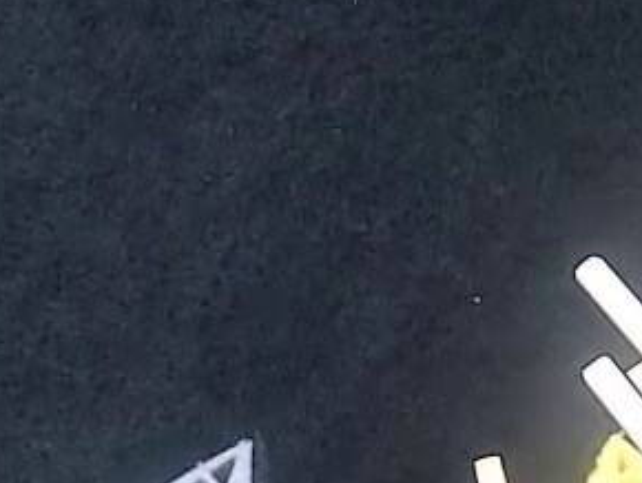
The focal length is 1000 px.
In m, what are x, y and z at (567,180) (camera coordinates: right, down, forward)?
(0.050, -0.012, 0.202)

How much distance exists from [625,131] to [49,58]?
11.7 cm

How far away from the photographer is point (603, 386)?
18.3 centimetres

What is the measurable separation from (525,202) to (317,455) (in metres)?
0.066

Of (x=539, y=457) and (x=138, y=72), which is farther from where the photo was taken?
(x=138, y=72)

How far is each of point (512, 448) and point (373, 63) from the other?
84mm

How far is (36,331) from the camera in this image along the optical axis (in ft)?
0.600

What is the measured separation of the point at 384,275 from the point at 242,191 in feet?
0.105

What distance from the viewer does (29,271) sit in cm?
18.7

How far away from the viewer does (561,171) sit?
0.665 feet

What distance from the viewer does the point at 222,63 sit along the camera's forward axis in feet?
0.685

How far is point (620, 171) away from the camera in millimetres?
203

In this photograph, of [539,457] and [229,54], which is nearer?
[539,457]

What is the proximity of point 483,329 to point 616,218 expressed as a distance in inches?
1.46

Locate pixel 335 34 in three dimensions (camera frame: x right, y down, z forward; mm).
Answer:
(3, -43, 214)

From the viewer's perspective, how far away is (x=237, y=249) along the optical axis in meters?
0.192

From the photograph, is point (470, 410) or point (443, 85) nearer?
point (470, 410)

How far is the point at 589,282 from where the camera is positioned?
19.2 centimetres

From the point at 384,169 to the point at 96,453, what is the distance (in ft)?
0.253

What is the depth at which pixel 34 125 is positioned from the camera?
200 mm

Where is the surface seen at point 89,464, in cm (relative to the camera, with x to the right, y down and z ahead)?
(-4.0, 3.8, 17.3)
